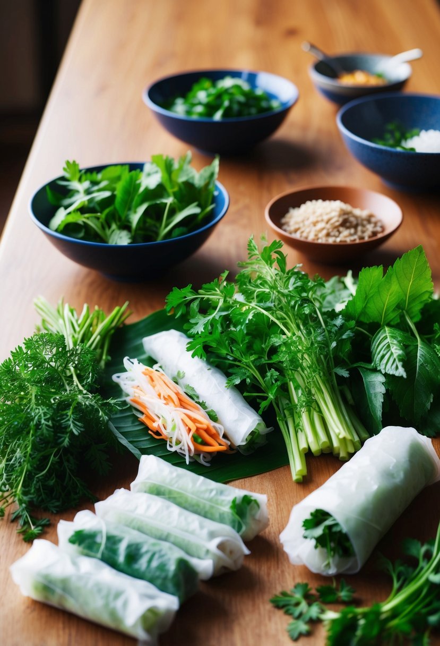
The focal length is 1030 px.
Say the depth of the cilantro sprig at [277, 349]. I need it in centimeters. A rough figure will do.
79 centimetres.
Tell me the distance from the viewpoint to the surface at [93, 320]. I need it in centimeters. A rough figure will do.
85 centimetres.
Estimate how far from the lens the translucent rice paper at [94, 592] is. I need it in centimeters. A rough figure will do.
65 centimetres.
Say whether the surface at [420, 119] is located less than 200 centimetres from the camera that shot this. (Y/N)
Y.
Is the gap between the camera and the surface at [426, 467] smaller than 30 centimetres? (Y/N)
N.
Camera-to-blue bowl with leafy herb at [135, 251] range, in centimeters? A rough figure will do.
87 centimetres.
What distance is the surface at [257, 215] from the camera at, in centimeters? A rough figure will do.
103 centimetres.
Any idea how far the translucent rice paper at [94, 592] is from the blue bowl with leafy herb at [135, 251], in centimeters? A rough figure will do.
32 centimetres.
